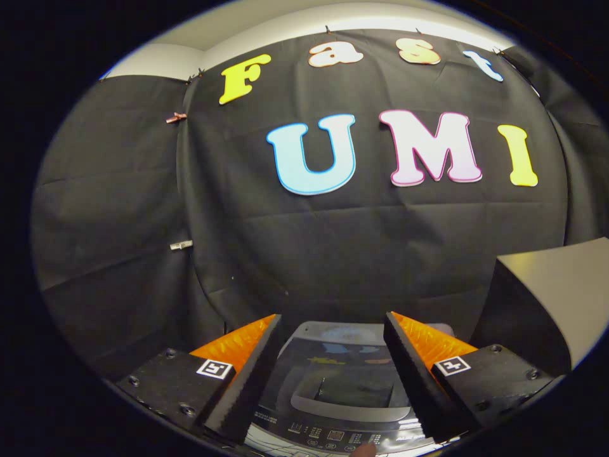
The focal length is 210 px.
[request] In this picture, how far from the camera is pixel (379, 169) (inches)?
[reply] about 24.5 in
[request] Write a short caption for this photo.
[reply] Gripper facing a lettered black backdrop
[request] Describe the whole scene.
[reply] A wide-angle view looks out between two dark gripper jaws with orange inner parts and small black-and-white markers. Behind them, black cloth hangs across the wall, with colourful letters spelling "Fast UMI" on it. Below, between the jaws, is a glossy dark appliance-like object with a row of printed symbols along its front.
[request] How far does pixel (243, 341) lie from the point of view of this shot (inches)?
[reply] about 4.0 in
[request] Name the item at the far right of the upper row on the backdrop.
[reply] A light blue letter t
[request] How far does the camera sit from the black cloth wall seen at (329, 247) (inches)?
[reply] about 28.1 in
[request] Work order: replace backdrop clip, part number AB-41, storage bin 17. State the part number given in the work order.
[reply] AB-41
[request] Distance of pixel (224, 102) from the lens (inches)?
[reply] about 29.7 in
